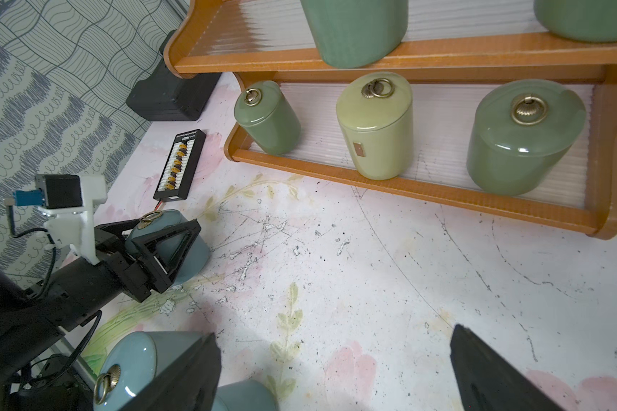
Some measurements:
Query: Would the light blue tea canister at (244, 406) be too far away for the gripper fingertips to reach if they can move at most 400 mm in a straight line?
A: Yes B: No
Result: B
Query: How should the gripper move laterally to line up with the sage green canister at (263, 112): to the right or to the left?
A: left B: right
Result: A
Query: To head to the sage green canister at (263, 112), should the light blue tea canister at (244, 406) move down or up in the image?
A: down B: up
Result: B
